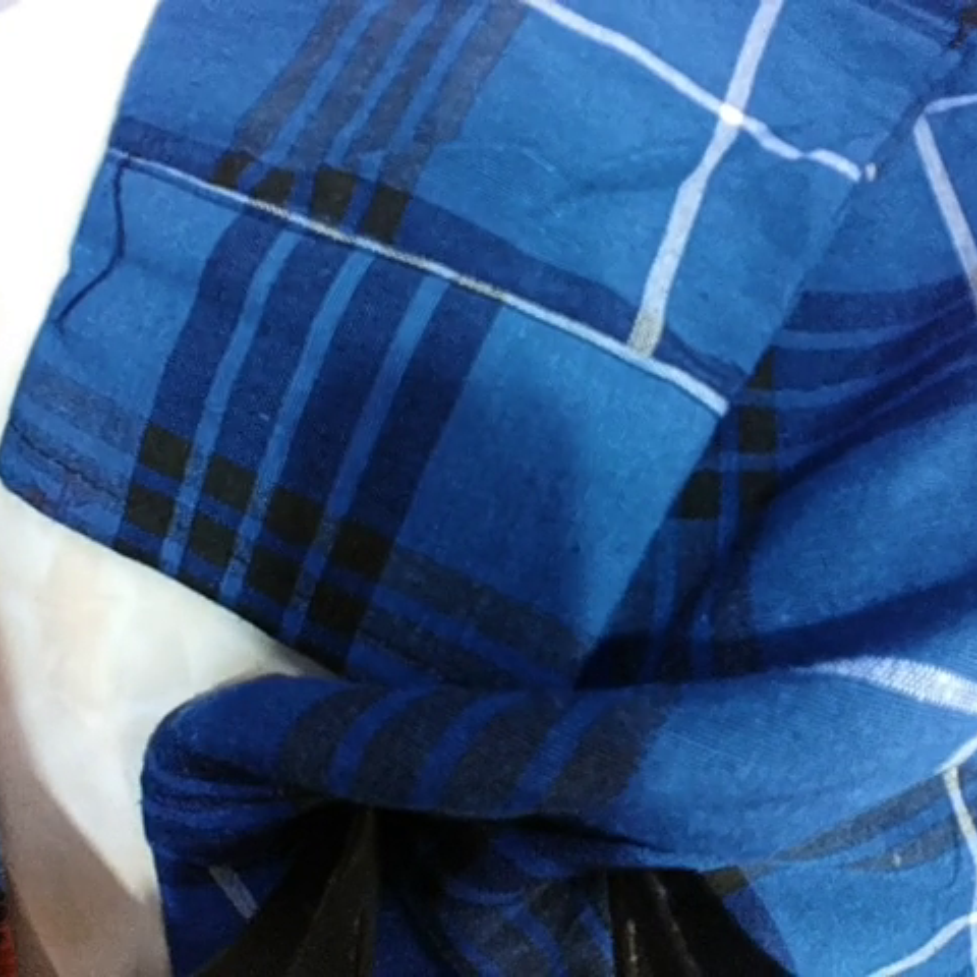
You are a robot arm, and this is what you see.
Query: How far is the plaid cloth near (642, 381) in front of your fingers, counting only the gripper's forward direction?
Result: 26 millimetres
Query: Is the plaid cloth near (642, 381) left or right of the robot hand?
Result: right
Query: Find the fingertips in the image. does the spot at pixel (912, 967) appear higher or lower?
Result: lower
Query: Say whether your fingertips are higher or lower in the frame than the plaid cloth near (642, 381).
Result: lower
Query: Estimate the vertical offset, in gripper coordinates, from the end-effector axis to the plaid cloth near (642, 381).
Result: up: 60 millimetres
